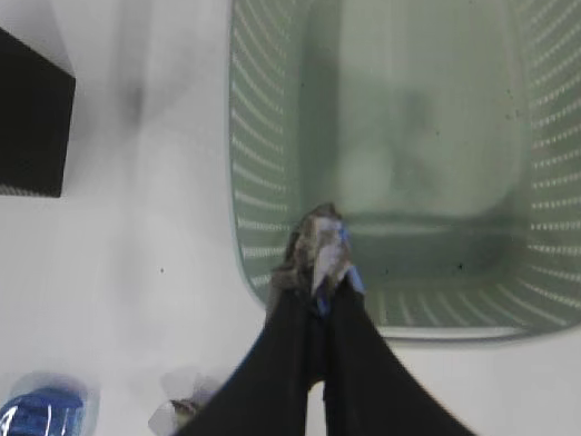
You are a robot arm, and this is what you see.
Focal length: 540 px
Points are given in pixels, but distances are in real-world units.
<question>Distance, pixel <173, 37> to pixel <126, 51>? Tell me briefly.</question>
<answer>The 3D distance between pixel <173, 37> and pixel <126, 51> comes to 2.9 centimetres.</answer>
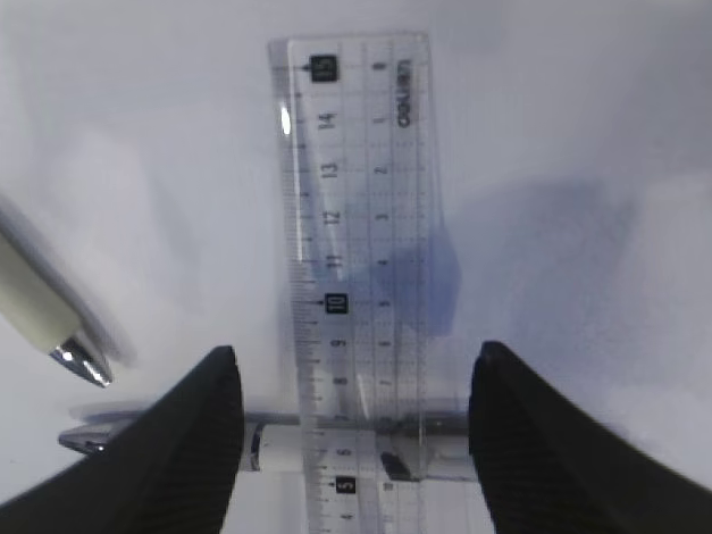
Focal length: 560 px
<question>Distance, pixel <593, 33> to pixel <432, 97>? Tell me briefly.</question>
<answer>The 3D distance between pixel <593, 33> and pixel <432, 97> comes to 3.0 centimetres.</answer>
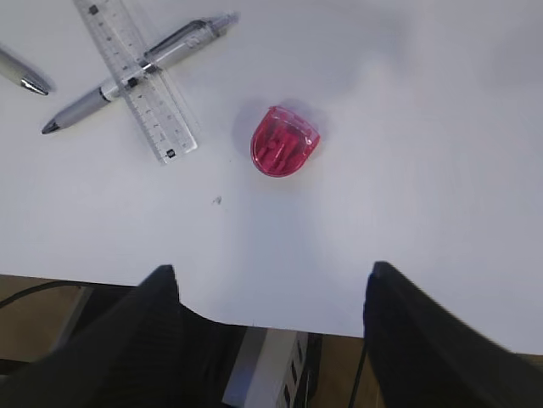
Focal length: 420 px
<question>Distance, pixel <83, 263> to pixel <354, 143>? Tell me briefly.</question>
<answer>The 3D distance between pixel <83, 263> and pixel <354, 143> comes to 21.9 centimetres.</answer>
